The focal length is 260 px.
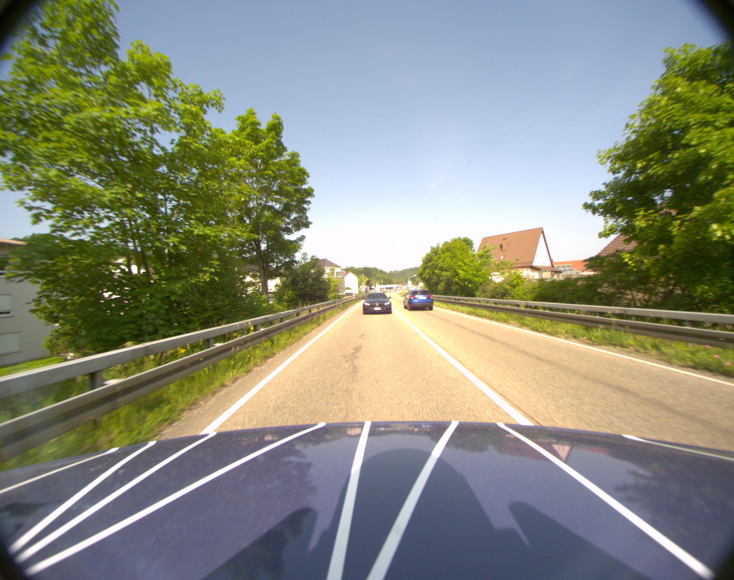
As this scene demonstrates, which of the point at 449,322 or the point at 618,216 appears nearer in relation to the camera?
the point at 618,216

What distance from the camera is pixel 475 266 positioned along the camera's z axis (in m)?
19.6

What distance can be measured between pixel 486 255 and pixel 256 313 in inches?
736

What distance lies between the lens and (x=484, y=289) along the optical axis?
725 inches

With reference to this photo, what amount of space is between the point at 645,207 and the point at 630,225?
63 centimetres

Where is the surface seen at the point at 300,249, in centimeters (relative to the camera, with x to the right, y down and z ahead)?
(-374, -239, 1426)

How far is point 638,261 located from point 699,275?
114 centimetres

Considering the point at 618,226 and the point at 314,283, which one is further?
the point at 314,283

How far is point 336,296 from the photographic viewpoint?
28.3 meters

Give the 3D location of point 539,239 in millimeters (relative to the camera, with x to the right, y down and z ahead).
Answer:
(26515, -8234, 39993)

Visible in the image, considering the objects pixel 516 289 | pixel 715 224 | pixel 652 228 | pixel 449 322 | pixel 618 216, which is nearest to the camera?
pixel 715 224

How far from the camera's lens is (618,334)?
623 centimetres

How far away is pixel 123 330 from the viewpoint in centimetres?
592

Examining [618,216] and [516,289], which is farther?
[516,289]

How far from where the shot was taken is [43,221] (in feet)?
15.2

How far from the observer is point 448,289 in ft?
89.2

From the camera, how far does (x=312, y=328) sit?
433 inches

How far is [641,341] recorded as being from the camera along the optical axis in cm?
651

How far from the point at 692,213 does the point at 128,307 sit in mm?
13980

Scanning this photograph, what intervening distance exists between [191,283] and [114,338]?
2.00m

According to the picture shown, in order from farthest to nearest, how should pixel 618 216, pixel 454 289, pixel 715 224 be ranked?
pixel 454 289 > pixel 618 216 > pixel 715 224

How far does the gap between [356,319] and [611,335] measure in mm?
10908

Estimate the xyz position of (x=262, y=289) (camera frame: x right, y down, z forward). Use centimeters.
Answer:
(-576, -19, 1404)
